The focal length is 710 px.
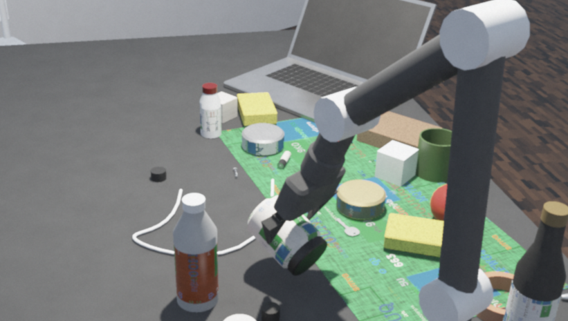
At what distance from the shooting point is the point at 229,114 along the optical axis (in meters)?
1.536

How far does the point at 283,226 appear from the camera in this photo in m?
1.012

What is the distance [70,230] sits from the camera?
1.166 meters

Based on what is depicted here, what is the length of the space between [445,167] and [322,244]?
0.404 meters

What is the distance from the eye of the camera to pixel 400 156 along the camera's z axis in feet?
4.268

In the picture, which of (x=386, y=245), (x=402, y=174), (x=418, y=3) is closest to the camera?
(x=386, y=245)

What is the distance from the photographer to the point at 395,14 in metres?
1.677

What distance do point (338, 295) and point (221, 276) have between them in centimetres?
17.9

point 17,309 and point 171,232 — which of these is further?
point 171,232

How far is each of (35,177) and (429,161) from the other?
72.8 centimetres

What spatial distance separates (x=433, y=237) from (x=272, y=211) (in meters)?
0.275

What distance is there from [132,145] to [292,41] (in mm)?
597

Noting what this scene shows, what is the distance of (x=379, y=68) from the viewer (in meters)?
1.692

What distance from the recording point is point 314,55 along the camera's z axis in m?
1.803

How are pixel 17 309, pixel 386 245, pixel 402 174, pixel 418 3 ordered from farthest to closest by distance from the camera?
pixel 418 3
pixel 402 174
pixel 386 245
pixel 17 309

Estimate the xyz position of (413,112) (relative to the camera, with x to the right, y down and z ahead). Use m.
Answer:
(0.292, -0.109, 1.606)

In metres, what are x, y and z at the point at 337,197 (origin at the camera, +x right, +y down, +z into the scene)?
(0.093, 0.064, 1.225)

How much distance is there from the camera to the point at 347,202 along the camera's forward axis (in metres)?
1.204

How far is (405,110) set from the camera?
1.611m

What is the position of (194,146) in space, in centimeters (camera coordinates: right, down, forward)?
(-18.1, -2.8, 143.4)

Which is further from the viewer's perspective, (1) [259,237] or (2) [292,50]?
(2) [292,50]

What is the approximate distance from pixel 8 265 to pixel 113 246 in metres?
0.158

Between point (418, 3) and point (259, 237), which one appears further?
point (418, 3)
